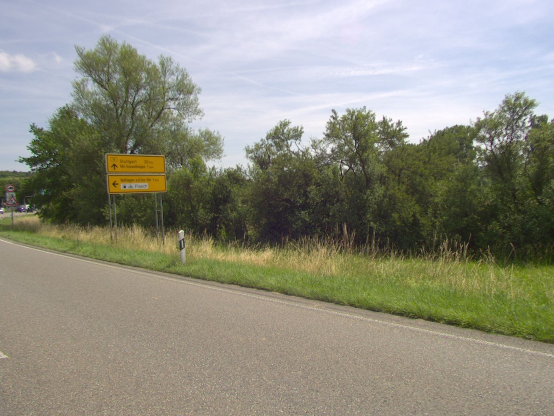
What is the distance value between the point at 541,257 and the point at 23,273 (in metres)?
16.7

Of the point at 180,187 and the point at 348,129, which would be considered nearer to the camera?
the point at 348,129

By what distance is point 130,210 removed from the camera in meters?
26.5

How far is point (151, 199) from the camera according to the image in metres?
25.7

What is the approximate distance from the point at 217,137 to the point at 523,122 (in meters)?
28.6

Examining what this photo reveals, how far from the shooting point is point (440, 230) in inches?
616

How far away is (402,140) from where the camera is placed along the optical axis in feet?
64.4

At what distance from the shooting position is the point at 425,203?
1663 cm

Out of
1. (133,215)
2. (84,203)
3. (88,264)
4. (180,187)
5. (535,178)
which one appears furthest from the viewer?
(84,203)

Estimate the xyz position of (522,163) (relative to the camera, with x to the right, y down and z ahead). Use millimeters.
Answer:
(9703, -1711, 15140)

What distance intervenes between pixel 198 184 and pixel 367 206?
960 centimetres

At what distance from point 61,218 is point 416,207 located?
146 feet

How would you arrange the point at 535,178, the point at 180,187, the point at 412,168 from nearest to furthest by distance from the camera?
1. the point at 535,178
2. the point at 412,168
3. the point at 180,187

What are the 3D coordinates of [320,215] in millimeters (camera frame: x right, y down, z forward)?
(2145, 342, 18967)

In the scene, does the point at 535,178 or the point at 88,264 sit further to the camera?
the point at 535,178

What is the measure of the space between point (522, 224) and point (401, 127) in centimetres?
728

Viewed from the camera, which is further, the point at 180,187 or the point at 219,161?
the point at 219,161

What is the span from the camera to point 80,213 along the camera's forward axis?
3740 cm

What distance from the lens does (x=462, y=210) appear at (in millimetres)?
15084

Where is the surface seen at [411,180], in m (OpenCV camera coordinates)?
(6.02, -1.20, 17.19)

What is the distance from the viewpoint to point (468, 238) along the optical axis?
14.9 metres

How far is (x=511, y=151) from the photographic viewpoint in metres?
15.0

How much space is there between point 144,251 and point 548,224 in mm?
14041
